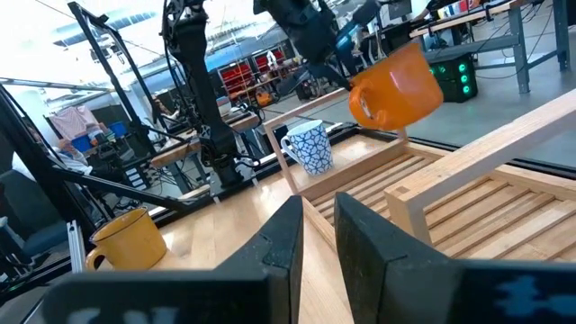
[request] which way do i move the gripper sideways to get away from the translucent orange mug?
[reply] left
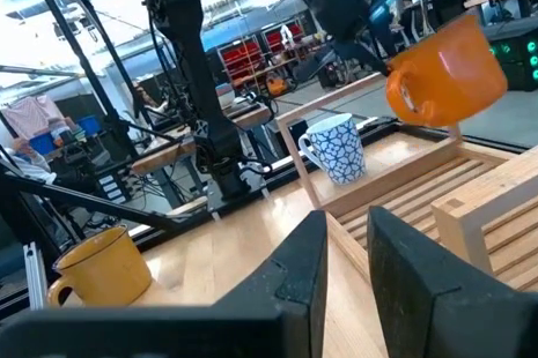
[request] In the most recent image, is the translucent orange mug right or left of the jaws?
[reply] right
